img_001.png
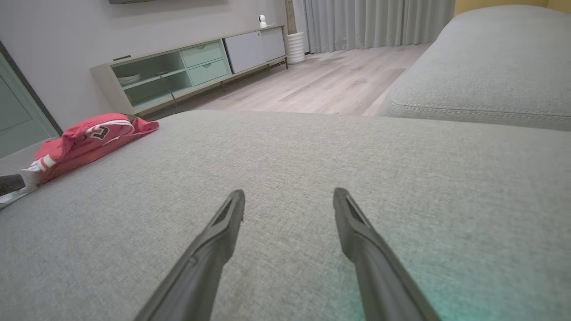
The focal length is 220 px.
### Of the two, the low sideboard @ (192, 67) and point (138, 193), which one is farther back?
The low sideboard @ (192, 67)

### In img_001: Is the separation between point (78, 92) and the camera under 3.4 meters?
Yep

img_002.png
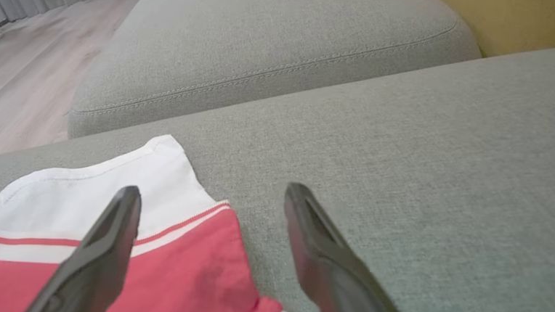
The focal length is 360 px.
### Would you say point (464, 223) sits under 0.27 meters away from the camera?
Yep

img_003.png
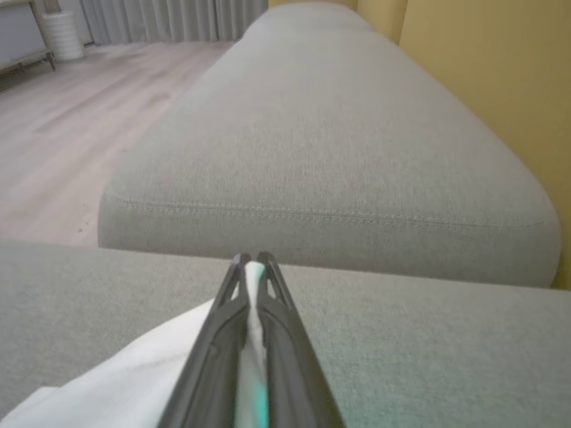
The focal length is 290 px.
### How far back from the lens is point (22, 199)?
0.84 meters

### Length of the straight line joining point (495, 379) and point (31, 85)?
2.69 meters

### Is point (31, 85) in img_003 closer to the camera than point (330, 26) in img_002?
Nope

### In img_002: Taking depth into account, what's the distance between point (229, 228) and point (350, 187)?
0.07 meters

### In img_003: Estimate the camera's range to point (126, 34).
2.98 meters

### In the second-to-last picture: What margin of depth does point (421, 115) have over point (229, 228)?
0.07 meters

